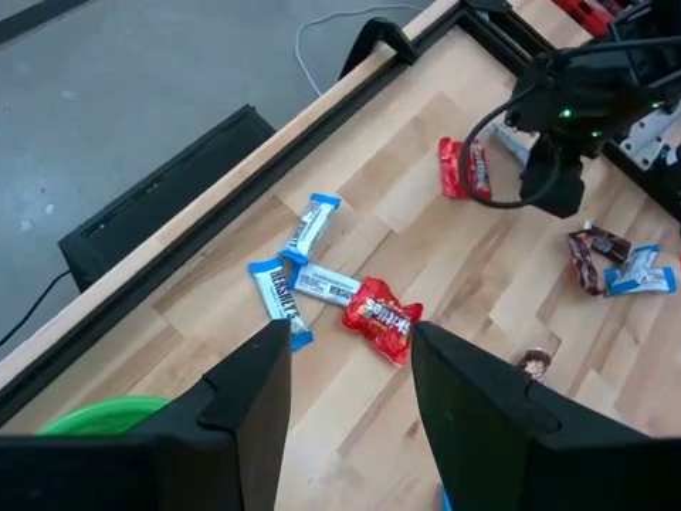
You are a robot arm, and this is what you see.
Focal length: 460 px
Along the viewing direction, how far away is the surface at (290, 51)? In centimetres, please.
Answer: Approx. 161.6 centimetres.
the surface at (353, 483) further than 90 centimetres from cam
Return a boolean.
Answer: False
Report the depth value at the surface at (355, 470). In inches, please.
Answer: Approx. 16.9 inches.
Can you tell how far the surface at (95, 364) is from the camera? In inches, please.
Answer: Approx. 15.4 inches.
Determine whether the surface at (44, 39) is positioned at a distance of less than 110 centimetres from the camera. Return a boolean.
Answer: False
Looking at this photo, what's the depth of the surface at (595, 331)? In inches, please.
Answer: Approx. 22.1 inches.
